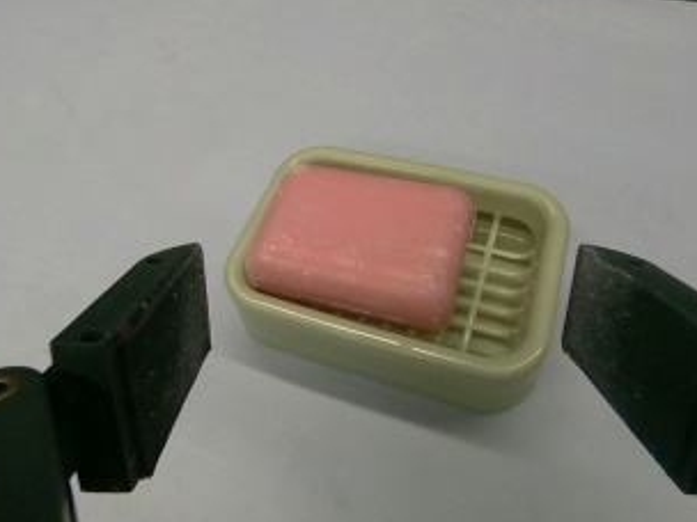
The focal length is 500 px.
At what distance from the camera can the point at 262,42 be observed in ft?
1.053

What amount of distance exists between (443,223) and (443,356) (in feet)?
0.150

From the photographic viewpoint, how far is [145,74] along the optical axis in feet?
1.040

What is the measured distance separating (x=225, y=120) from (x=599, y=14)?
232 millimetres

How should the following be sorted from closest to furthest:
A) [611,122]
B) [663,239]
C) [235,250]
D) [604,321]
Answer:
[604,321] → [235,250] → [663,239] → [611,122]

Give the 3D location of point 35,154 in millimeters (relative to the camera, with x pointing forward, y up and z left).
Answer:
(289, 63, 184)

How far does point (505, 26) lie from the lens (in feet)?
0.990

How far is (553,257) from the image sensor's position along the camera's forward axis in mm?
181

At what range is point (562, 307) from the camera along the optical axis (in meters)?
0.202

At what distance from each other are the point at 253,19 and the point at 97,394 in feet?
1.072

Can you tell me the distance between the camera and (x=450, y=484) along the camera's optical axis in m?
0.174

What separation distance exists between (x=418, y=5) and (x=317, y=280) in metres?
0.235

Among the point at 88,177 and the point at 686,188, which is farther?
the point at 88,177

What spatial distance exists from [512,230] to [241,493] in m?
0.146

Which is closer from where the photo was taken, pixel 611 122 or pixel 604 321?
pixel 604 321

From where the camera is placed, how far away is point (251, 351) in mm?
208

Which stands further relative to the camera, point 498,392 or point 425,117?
point 425,117

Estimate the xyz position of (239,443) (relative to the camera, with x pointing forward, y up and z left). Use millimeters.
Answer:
(189, -69, 41)

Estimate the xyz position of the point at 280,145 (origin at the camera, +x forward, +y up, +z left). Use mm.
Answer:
(270, 63, 37)

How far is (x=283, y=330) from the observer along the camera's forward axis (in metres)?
0.188

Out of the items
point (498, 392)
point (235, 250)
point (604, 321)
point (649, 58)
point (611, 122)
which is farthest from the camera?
point (649, 58)

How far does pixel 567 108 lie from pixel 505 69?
4.4 cm

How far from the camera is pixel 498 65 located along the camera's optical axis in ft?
0.931
